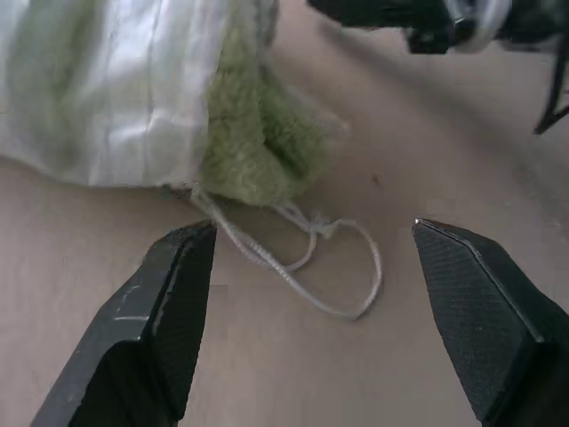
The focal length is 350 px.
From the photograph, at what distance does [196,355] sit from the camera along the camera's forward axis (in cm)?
7.9

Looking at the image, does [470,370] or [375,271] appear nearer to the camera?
[470,370]

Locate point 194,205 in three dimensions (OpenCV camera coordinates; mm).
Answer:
(-37, -4, 144)

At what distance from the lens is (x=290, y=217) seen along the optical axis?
0.17 m

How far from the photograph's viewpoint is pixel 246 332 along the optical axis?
13.7 centimetres

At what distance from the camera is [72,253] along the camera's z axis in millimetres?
122

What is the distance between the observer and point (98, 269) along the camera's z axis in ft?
0.40

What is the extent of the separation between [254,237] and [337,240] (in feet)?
0.15

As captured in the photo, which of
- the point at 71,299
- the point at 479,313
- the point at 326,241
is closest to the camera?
the point at 479,313

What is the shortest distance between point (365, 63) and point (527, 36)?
100 mm

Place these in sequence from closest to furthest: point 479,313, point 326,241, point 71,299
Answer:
point 479,313
point 71,299
point 326,241

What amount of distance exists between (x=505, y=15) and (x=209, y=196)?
0.20 metres

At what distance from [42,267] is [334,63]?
20.7 centimetres

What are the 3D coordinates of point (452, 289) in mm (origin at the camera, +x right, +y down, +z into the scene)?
(39, 17, 81)

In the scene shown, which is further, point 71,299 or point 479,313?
point 71,299

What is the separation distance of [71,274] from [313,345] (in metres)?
0.10

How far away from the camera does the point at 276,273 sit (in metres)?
0.15

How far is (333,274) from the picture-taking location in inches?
6.56

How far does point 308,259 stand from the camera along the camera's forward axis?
0.16 m

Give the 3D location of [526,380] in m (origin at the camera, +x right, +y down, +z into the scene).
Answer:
(0.041, 0.028, 0.059)

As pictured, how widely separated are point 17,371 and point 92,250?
4.2cm

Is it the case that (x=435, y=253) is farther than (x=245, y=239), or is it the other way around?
(x=245, y=239)

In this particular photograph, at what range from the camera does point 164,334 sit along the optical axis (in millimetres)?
62
